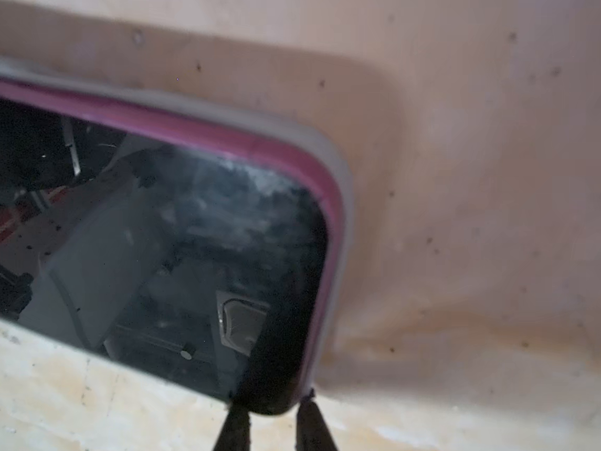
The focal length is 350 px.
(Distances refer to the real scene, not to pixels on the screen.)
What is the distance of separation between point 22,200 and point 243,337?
5.7cm

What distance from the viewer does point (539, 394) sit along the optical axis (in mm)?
87

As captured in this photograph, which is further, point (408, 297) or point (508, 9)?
point (408, 297)

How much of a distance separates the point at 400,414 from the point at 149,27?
10.7 cm

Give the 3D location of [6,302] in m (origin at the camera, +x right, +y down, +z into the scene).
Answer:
(-0.088, 0.021, 0.098)

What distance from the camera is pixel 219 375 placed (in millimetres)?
92

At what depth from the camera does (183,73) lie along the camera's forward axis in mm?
65

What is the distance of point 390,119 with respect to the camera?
0.208 ft

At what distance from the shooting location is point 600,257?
2.71 inches

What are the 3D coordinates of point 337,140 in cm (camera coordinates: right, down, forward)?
(0.7, -1.5, 6.7)

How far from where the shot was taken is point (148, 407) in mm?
128

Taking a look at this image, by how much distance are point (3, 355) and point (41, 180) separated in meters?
0.110

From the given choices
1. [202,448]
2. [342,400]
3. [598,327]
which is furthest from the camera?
[202,448]

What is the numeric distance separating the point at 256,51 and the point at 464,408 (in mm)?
95

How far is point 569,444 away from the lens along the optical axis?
0.093m

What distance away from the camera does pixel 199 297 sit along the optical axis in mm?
78

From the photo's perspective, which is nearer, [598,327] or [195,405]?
[598,327]

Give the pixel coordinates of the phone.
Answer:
(90,229)
